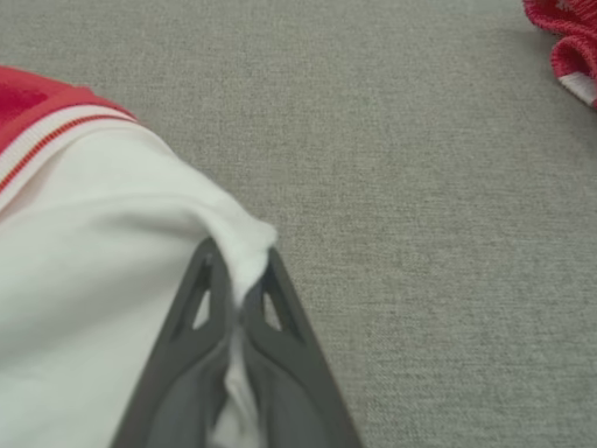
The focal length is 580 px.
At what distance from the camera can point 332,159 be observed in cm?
23.4

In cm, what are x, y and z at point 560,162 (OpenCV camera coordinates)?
(10.5, -2.5, 24.8)

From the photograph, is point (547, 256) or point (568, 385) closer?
point (568, 385)

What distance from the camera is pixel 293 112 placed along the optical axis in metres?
0.252

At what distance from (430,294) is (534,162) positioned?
0.086 meters

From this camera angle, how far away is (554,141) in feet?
0.846

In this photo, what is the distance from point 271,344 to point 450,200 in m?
0.162

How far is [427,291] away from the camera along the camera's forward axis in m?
0.198

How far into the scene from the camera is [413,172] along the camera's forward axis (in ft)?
0.769

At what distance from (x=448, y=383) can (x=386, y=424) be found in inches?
0.93

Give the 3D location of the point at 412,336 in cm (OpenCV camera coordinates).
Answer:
(3.5, 3.5, 18.6)

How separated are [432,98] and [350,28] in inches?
2.77

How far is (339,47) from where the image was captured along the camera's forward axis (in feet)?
0.966

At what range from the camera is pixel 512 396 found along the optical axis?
0.584ft

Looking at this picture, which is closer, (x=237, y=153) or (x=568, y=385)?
(x=568, y=385)

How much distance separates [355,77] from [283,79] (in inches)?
1.33

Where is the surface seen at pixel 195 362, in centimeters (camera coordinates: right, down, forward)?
(-1.3, 1.8, 7.4)

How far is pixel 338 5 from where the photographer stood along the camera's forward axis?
12.98 inches

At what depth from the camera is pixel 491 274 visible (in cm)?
20.5

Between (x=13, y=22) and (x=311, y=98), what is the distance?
6.56 inches
